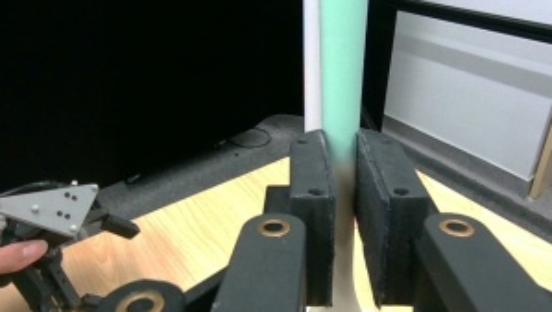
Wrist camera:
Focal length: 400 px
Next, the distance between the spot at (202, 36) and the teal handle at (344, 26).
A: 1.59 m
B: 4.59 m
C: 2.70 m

A: 1.59 m

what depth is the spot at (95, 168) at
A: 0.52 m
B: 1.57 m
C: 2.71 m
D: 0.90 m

B: 1.57 m

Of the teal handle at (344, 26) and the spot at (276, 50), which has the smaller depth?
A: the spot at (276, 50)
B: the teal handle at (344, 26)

B: the teal handle at (344, 26)

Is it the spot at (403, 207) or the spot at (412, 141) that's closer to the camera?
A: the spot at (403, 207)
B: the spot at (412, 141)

A: the spot at (403, 207)

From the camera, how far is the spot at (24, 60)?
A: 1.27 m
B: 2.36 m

A: 1.27 m

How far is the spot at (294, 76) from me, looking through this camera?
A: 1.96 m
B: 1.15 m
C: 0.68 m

A: 1.96 m

